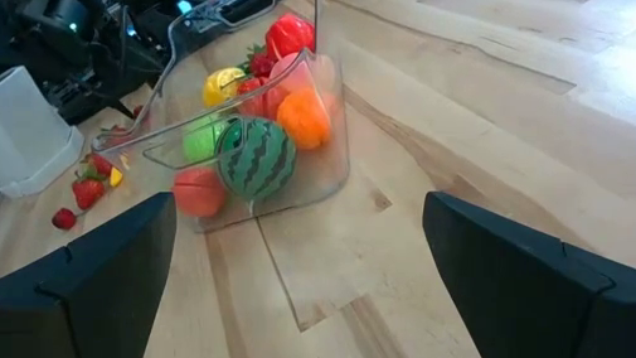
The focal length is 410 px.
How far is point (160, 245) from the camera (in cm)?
9.2
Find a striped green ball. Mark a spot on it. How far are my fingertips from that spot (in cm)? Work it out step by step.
Where the fingertips would meet: at (313, 211), depth ~ 10.9 cm
Striped green ball: at (256, 161), depth ~ 28.9 cm
Forward = object depth - fingertip depth = 28.9 - 10.9 = 18.0 cm
Right of the fingertips ~ -2.3 cm
Down from the fingertips ~ -0.4 cm
Straight-line distance = sqrt(forward**2 + right**2 + down**2) = sqrt(18.0**2 + (-2.3)**2 + (-0.4)**2) = 18.2 cm
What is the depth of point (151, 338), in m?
0.28
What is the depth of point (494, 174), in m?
0.25
